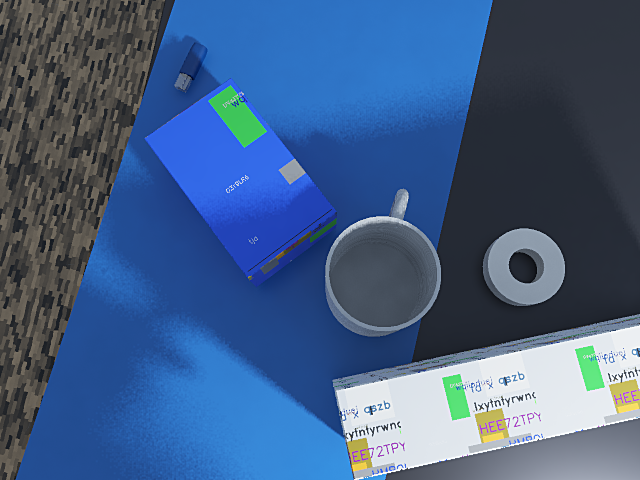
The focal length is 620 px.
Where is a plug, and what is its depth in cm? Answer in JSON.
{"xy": [191, 66], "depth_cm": 60.4}
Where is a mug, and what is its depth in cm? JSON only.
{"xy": [382, 273], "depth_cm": 57.1}
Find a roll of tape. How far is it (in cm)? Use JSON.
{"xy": [542, 258], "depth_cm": 55.7}
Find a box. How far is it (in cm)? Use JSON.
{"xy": [243, 181], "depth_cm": 52.8}
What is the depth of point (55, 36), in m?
1.519
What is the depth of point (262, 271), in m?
0.528
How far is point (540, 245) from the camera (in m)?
0.560
